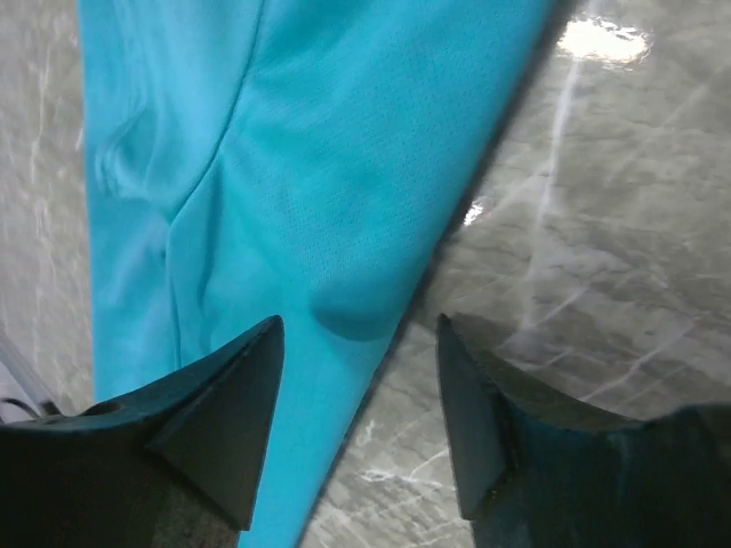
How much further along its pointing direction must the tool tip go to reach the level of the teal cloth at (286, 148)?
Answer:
0.040 metres
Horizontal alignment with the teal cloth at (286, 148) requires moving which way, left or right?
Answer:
left
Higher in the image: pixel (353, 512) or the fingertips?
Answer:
the fingertips
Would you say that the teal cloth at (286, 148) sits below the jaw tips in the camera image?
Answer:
no
